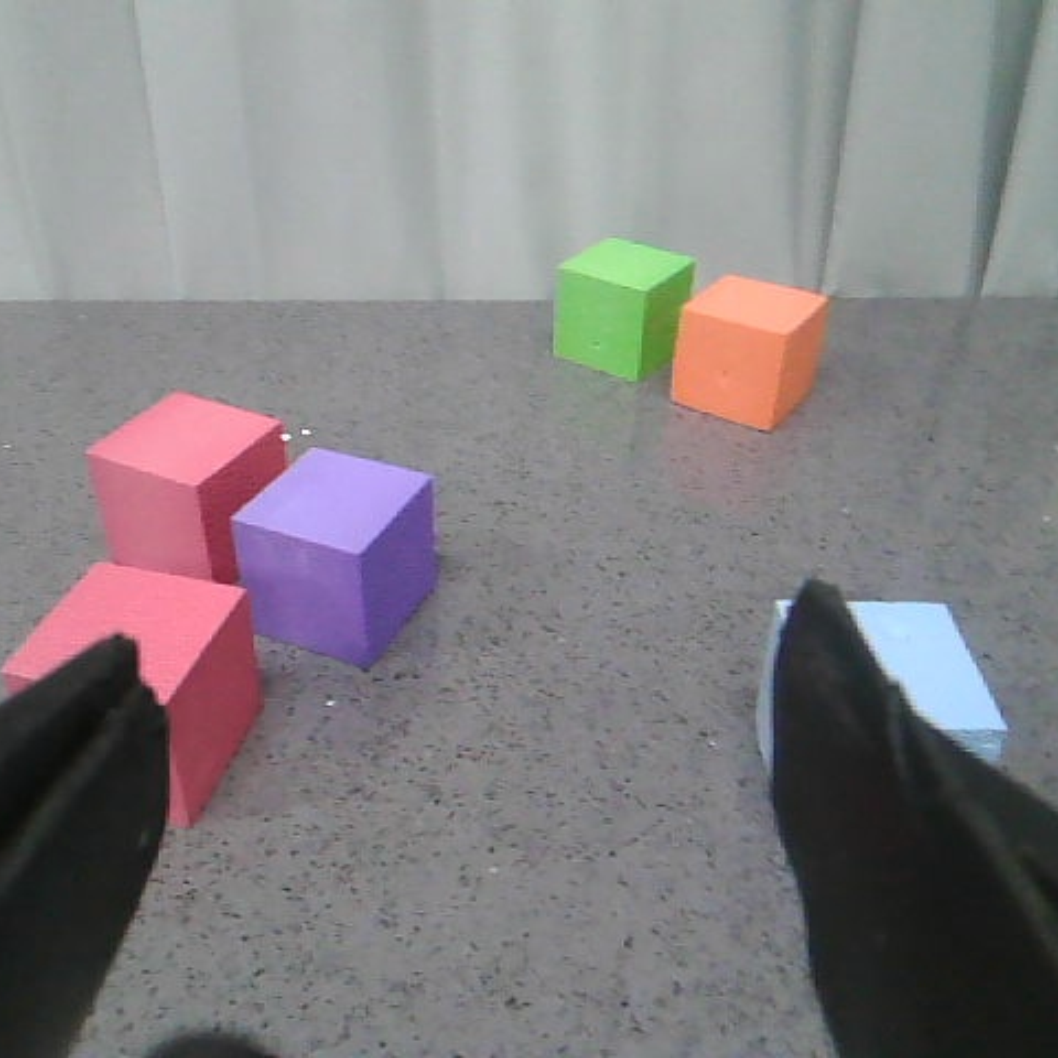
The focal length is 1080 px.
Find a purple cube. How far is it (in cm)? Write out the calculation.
Position in the image: (333, 552)
Edge pixels: (308, 649), (359, 459)
Apparent size = sqrt((359 - 308)^2 + (649 - 459)^2) = 197 px
Physical size: about 8.2 cm
Distance from the camera = focal length * physical size / apparent size = 1080 * 8.2 / 197 = 45.0 cm
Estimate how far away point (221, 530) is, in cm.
47.0
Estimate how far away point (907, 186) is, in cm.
69.9
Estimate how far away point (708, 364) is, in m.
0.599
